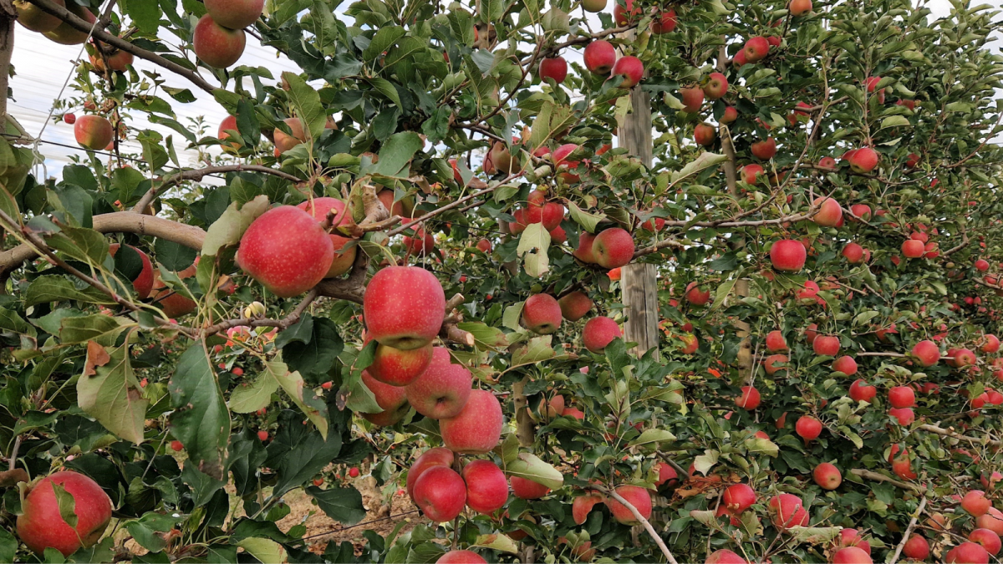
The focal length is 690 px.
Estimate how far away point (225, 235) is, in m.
0.587
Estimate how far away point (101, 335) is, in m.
0.545
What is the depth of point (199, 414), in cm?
54.9
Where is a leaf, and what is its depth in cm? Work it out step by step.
Pixel: (200, 410)
Endpoints: (189, 348), (212, 477)
Apparent size = sqrt((212 - 189)^2 + (477 - 348)^2) = 131 px
True size ≈ 10.5 cm
Depth = focal length * true size / apparent size = 690 * 10.5 / 131 = 55.3 cm
